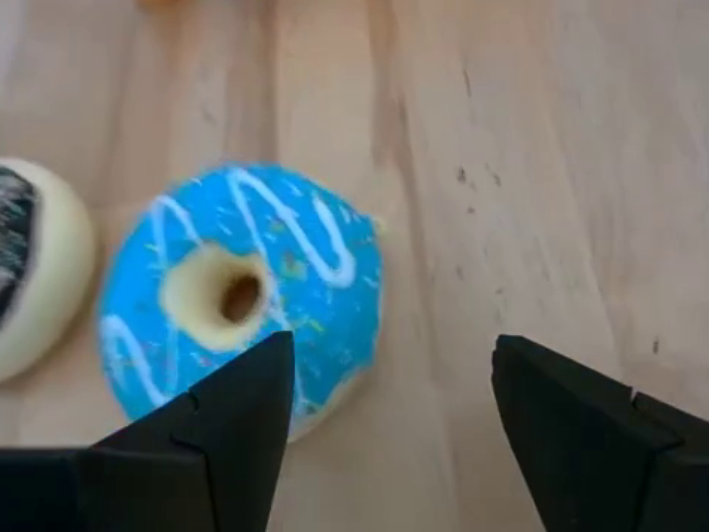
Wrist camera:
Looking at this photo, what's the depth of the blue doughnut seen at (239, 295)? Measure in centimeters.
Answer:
approx. 15 centimeters
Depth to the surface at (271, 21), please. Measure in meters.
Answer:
approx. 0.20 meters
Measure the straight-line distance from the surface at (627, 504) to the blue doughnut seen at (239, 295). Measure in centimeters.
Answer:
approx. 11 centimeters
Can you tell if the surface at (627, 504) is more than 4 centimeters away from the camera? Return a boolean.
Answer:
true
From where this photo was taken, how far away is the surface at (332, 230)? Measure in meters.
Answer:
approx. 0.12 meters
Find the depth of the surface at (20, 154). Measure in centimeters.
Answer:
approx. 21 centimeters
